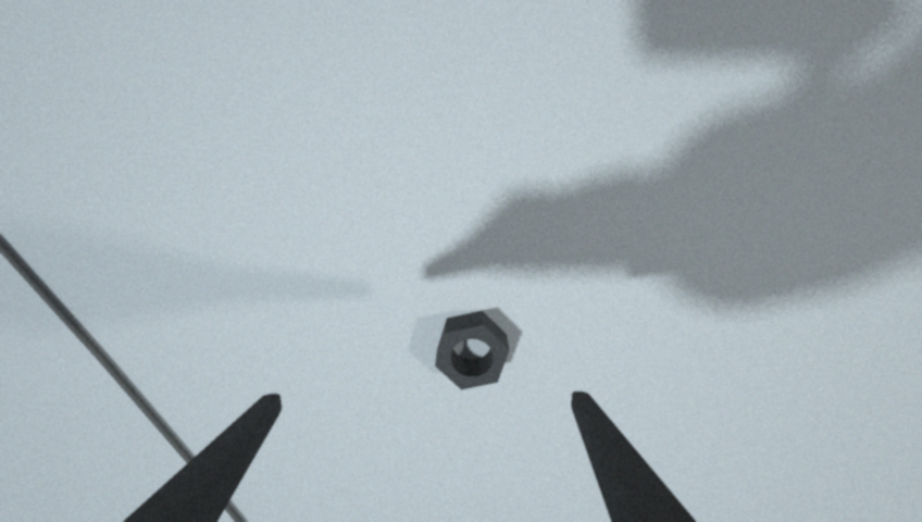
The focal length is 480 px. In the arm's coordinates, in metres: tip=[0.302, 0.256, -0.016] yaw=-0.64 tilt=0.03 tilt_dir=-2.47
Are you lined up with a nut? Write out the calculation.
Nut: pixel (477, 367)
Going straight down, the gripper lands at: (440, 289)
Error right in the image ≈ 0.015 m
Error up in the image ≈ -0.031 m
Image right, in the arm's axes = (cos(yaw), sin(yaw)) = (cos(-0.64), sin(-0.64)) = (0.802, -0.597)
Image up, in the arm's axes = (-sin(yaw), cos(yaw)) = (0.597, 0.802)
Move = error right * image right + error up * image up = 0.015 * (0.802, -0.597) + (-0.031) * (0.597, 0.802) = (-0.006, -0.034) m
New position = tip + move = (0.302, 0.256) + (-0.006, -0.034) = (0.296, 0.222) m
Length of the move = sqrt((-0.006)^2 + (-0.034)^2) = 0.035 m
Lined up (within 0.02 m)? 0.035 >= 0.02, so no
